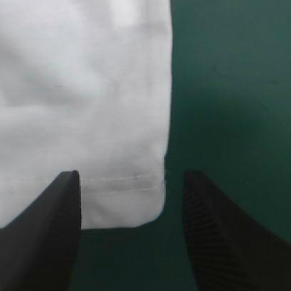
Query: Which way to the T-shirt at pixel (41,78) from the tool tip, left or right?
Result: left
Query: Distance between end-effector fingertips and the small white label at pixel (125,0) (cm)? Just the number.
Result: 7.5
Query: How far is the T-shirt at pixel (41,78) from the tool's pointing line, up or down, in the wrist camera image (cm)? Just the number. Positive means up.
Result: +3.3
